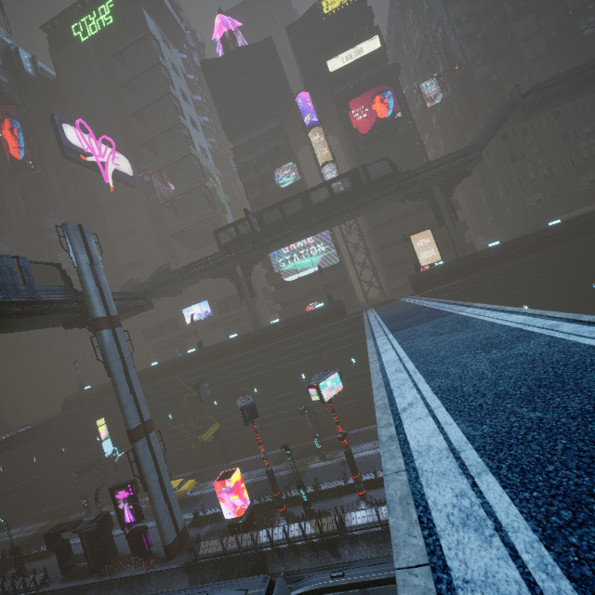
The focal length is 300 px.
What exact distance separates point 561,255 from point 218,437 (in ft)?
135

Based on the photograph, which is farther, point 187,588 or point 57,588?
point 57,588

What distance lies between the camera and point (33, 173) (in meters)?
60.4

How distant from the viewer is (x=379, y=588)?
1115 centimetres

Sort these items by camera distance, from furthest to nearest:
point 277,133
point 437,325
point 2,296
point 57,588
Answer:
point 277,133, point 57,588, point 2,296, point 437,325

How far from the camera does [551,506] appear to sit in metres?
2.49

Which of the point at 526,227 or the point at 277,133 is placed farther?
the point at 277,133

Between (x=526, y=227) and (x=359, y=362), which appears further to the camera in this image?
(x=526, y=227)

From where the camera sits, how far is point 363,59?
42219mm

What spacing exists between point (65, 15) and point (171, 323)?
6355 centimetres

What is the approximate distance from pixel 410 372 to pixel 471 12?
176 ft

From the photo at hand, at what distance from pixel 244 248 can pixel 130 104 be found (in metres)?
43.2

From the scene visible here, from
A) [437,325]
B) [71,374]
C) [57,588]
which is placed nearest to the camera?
[437,325]

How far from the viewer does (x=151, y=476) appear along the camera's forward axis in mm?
22766

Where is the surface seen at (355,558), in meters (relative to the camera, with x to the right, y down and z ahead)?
(3.52, 15.79, 18.02)

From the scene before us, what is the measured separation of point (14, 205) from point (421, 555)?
86.6 m

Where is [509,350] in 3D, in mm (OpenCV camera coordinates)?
(4441, 1122, 6246)

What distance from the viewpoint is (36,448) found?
42.3 metres

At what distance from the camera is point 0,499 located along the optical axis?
43938 mm

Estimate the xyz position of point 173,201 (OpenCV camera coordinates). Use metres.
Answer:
(-22.72, -17.62, 54.47)

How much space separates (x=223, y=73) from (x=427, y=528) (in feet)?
193

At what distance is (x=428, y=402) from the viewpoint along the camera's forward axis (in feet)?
17.1

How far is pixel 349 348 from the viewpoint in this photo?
32.9m
